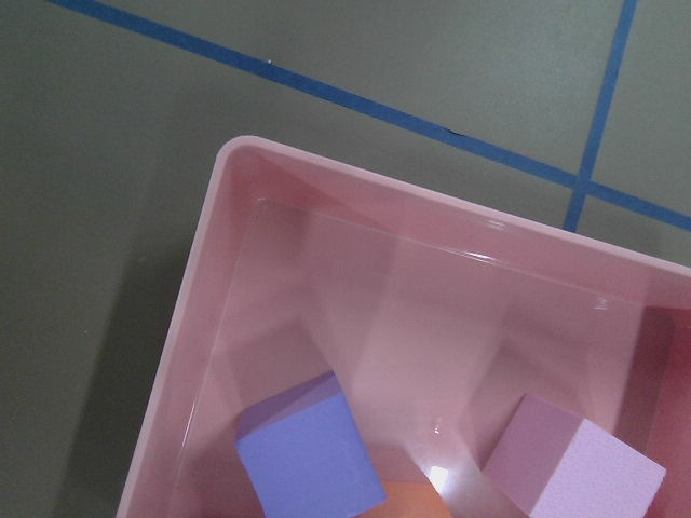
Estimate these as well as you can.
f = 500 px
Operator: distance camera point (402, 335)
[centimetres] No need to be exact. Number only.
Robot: 34
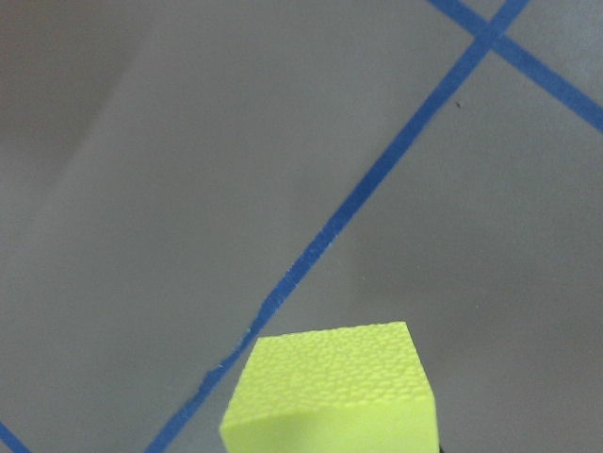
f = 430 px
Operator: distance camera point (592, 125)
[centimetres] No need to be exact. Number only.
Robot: 23
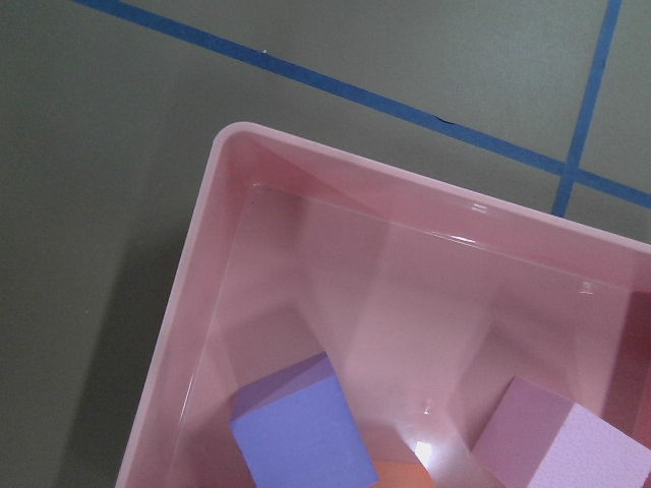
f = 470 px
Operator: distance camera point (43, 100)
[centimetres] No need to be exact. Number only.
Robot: 30
